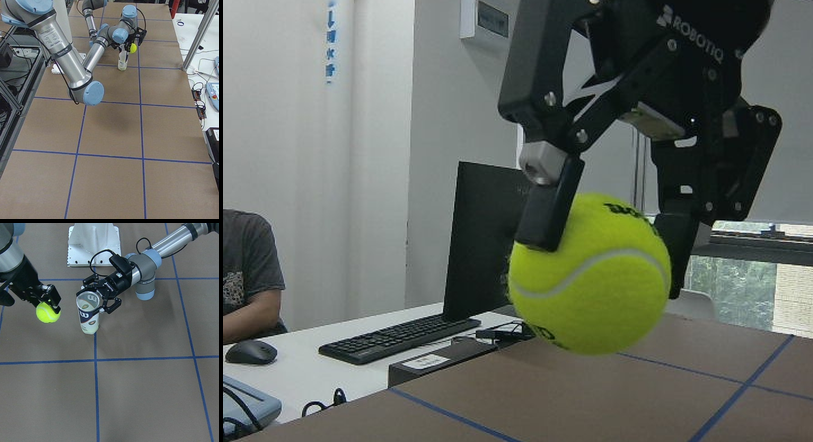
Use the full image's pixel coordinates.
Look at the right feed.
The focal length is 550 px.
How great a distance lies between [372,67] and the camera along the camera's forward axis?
2.660 metres

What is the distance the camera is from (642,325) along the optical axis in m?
0.275

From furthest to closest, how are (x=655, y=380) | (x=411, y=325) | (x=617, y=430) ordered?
(x=411, y=325), (x=655, y=380), (x=617, y=430)

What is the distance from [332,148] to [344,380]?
69.20 inches

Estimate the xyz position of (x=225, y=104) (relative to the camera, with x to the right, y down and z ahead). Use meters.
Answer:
(-1.233, -0.498, 2.467)

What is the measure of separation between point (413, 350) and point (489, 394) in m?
0.611

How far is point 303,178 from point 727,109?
2.684m

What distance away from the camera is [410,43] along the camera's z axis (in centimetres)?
252.5

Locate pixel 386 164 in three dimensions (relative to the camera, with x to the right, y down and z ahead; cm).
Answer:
(-60.5, -26.1, 262.2)

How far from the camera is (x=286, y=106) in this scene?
2660mm

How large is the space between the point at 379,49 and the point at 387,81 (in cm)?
16.3

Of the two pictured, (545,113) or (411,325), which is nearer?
(545,113)

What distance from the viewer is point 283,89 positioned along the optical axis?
2.640m

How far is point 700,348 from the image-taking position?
3.510 feet

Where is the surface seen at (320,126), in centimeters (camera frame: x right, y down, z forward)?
(-94.9, -45.9, 277.6)

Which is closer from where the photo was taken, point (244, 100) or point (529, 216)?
point (529, 216)

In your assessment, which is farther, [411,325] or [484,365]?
[411,325]

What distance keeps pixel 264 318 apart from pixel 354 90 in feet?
4.549

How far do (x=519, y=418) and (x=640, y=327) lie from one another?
0.498 metres

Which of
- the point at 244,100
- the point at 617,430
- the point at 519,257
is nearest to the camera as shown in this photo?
the point at 519,257

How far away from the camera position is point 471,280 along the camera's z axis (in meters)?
1.159

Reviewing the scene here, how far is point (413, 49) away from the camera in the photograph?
252.0 cm

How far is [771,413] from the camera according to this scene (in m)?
0.741
